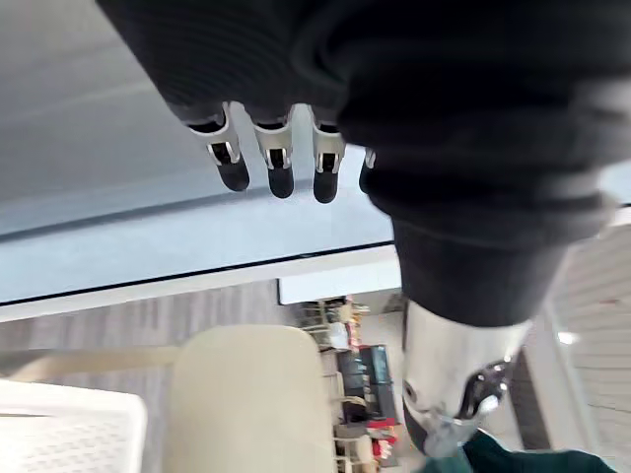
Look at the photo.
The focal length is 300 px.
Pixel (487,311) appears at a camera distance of 73 mm.
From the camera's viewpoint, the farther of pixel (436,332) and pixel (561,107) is pixel (436,332).
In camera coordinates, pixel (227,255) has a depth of 453 mm.
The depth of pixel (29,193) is 379 mm.
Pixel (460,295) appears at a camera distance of 72 mm.
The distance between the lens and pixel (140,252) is 463 mm.
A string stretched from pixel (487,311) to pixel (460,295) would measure 8 mm.
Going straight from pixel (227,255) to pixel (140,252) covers 137 mm.
